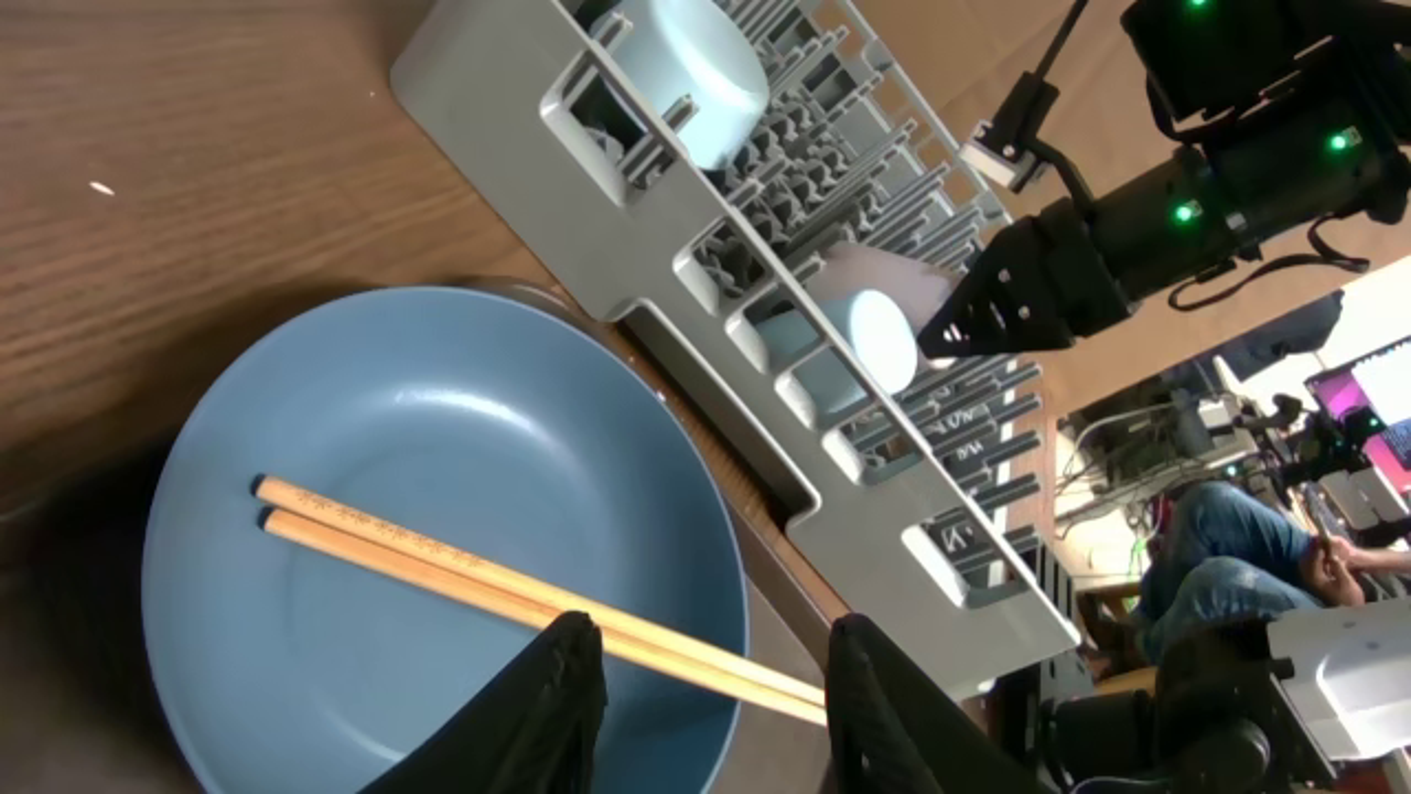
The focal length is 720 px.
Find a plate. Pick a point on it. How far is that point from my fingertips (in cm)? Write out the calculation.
Where the fingertips would meet: pixel (703, 651), depth ≈ 9.5 cm
Plate: pixel (400, 444), depth ≈ 26.9 cm
Forward = object depth - fingertip depth = 26.9 - 9.5 = 17.4 cm
Right of the fingertips ≈ -11.6 cm
Down from the fingertips ≈ -1.6 cm
Straight-line distance = sqrt(forward^2 + right^2 + down^2) = sqrt(17.4^2 + (-11.6)^2 + (-1.6)^2) = 21.0 cm
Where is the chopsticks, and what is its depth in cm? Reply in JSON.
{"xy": [444, 561], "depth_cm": 23.7}
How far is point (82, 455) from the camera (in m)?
0.206
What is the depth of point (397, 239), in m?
0.321
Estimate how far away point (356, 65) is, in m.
0.349
